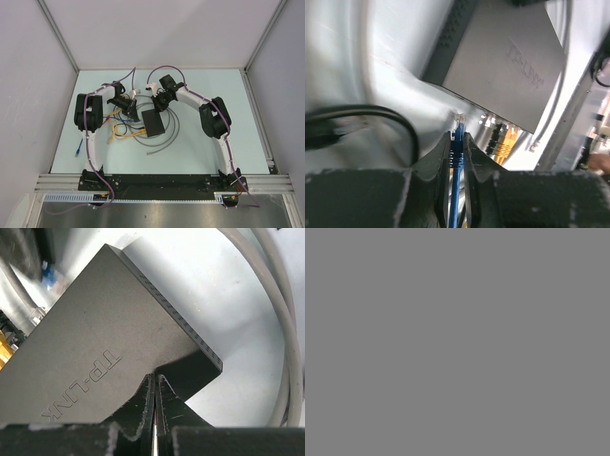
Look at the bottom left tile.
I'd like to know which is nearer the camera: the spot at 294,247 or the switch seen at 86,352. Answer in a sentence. Of the spot at 294,247 and the switch seen at 86,352, the one in front from the camera's view is the spot at 294,247.
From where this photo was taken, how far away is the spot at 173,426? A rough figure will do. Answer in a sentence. The spot at 173,426 has a depth from the camera of 8 centimetres.
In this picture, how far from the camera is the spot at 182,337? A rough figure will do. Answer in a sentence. The spot at 182,337 is at a depth of 15 centimetres.
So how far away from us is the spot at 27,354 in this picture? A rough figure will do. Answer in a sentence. In camera coordinates, the spot at 27,354 has a depth of 18 centimetres.
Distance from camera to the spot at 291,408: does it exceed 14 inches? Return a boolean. false
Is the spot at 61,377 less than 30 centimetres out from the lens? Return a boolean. true
